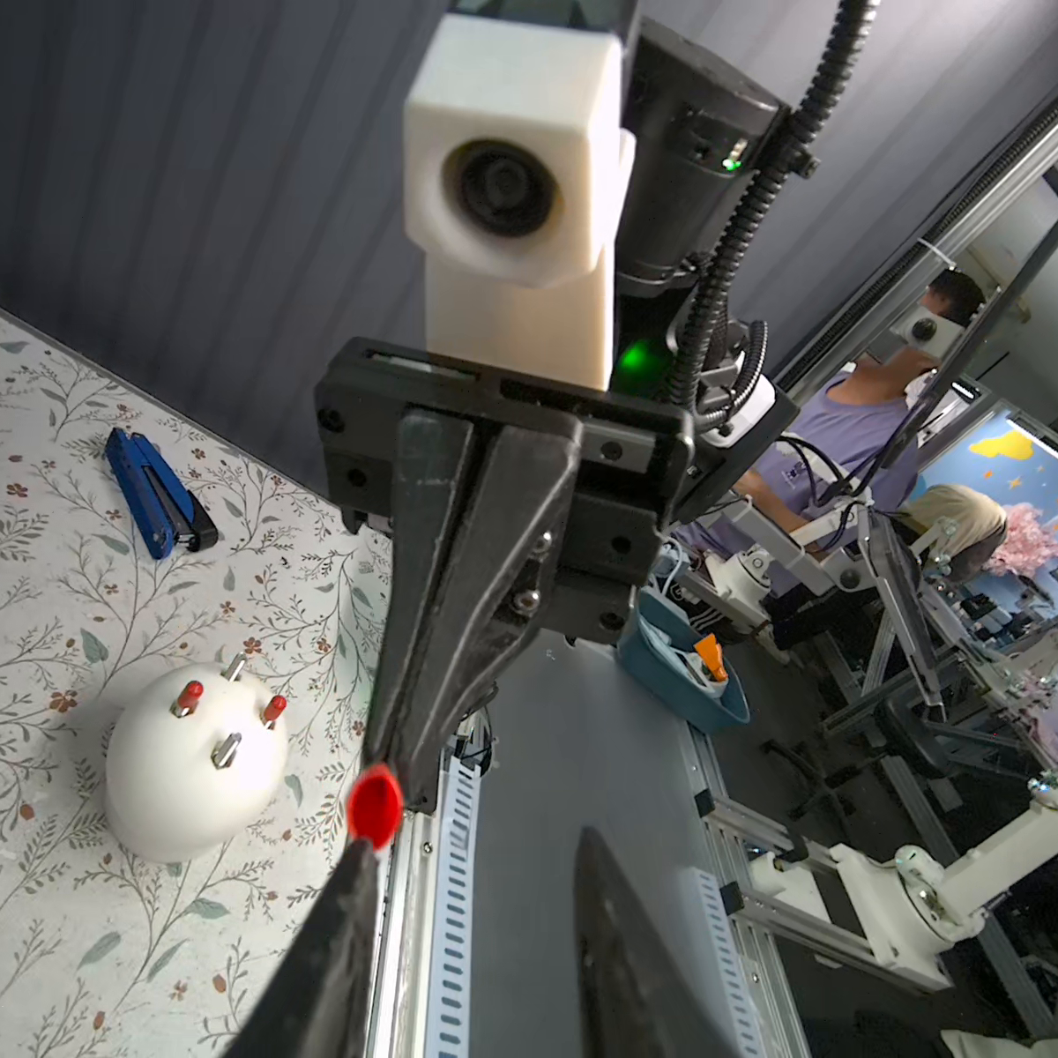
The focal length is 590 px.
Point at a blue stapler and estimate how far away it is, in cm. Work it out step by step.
Location: (174, 519)
Endpoints: (130, 434), (187, 549)
Span in pixels = √((187 - 130)² + (549 - 434)²) = 128 px
Actual span ≈ 13.6 cm
Distance from the camera = focal length · actual span / span in pixels = 590 · 13.6 / 128 = 62.7 cm
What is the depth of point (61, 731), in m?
0.443
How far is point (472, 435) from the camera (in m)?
0.145
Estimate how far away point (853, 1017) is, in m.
0.744
